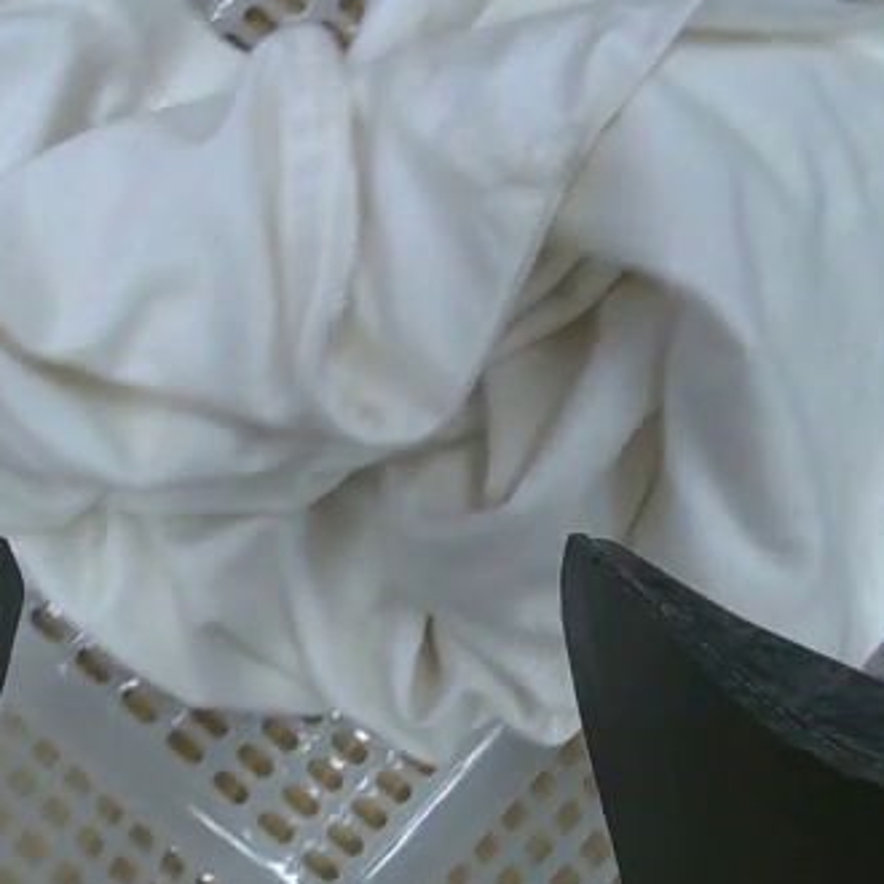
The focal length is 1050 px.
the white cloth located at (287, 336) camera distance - 189 mm.
